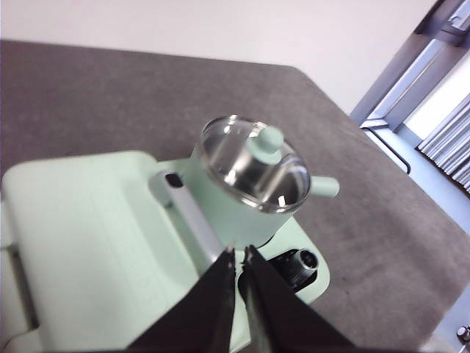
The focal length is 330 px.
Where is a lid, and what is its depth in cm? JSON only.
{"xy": [255, 164], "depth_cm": 40.1}
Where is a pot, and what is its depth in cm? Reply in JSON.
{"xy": [235, 209], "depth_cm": 37.2}
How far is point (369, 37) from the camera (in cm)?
128.6
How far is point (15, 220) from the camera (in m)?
0.303
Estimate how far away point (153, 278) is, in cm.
31.5
